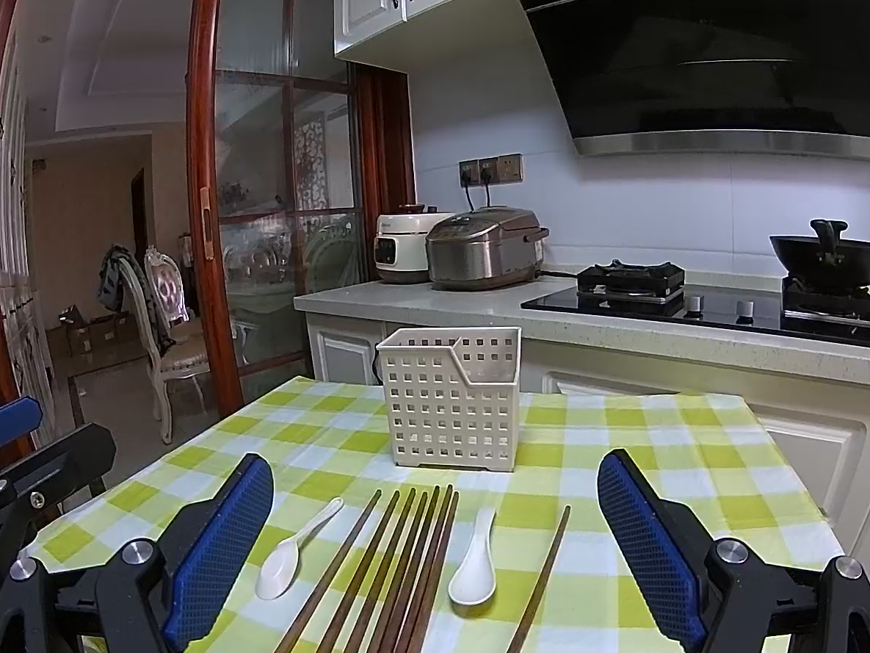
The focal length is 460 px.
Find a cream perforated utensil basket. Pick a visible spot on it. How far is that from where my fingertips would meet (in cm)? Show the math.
Where the fingertips would meet: at (441, 463), depth ≈ 12.9 cm
Cream perforated utensil basket: at (452, 384), depth ≈ 47.0 cm
Ahead = object depth − fingertip depth = 47.0 − 12.9 = 34.1 cm
Right of the fingertips ≈ 1.5 cm
Down from the fingertips ≈ 1.1 cm
Straight-line distance = √(ahead² + right² + down²) = √(34.1² + 1.5² + 1.1²) = 34.2 cm
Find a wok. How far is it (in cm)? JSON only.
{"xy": [823, 255], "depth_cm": 57.7}
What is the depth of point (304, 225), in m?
1.544
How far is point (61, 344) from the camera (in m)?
3.891
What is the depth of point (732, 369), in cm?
59.4
